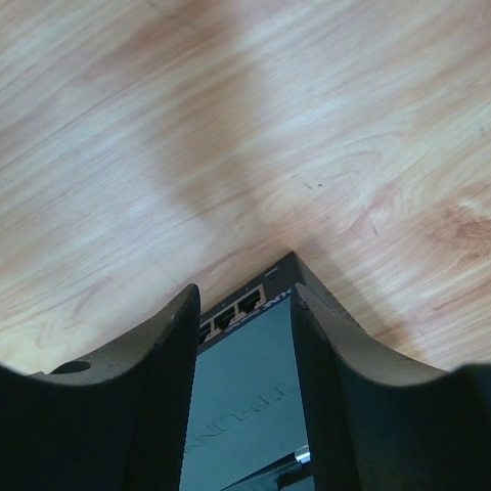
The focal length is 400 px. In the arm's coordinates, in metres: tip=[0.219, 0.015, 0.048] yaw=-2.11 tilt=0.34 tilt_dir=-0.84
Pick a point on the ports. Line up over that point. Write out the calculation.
Ports: pixel (230, 312)
Where the gripper would land: (237, 247)
Offset right in the picture ≈ -0.006 m
Offset up in the picture ≈ -0.028 m
Picture right, in the arm's axes = (cos(yaw), sin(yaw)) = (cos(-2.11), sin(-2.11)) = (-0.513, -0.858)
Picture up, in the arm's axes = (-sin(yaw), cos(yaw)) = (0.858, -0.513)
Move = offset right × picture right + offset up × picture up = -0.006 × (-0.513, -0.858) + (-0.028) × (0.858, -0.513) = (-0.021, 0.020) m
Target = tip + move = (0.219, 0.015) + (-0.021, 0.020) = (0.198, 0.035) m
Length of the move = √((-0.021)² + 0.020²) = 0.029 m
Lined up before the move (within 0.02 m)? 0.029 ≥ 0.02, so no
